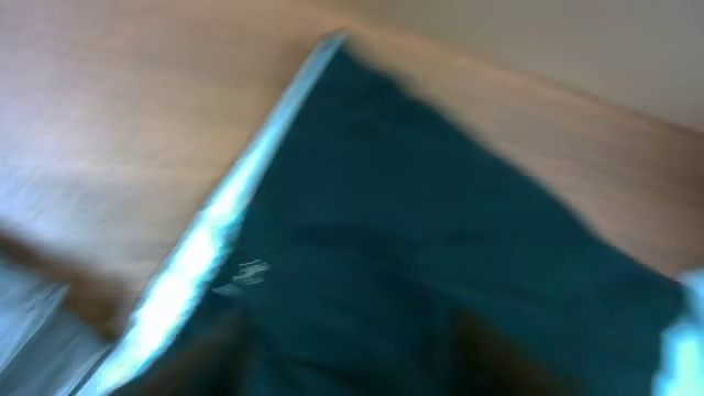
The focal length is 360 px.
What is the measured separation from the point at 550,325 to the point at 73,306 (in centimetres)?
40.7

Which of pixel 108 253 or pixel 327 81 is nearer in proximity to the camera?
pixel 108 253

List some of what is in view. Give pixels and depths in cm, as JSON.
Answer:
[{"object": "pale strip", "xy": [198, 253], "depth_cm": 24.6}]

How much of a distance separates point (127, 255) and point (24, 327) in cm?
6.2

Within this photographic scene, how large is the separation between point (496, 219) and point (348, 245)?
0.545ft

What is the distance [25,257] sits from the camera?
0.209 meters

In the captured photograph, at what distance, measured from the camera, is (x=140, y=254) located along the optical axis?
0.762 feet

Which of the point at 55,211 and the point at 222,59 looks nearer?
the point at 55,211

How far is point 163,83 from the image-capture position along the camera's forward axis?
258mm

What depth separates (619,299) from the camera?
0.414m

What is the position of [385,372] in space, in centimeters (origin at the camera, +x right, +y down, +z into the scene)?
(2.6, 13.7, 28.1)

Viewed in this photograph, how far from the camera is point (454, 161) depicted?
353 millimetres

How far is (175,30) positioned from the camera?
10.53 inches

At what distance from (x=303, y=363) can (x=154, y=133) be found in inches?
7.65

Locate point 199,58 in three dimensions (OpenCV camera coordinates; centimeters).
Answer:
(-11.7, -10.7, 27.1)

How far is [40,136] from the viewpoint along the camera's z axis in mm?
222

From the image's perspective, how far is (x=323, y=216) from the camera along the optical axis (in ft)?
0.937

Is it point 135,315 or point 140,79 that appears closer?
point 135,315
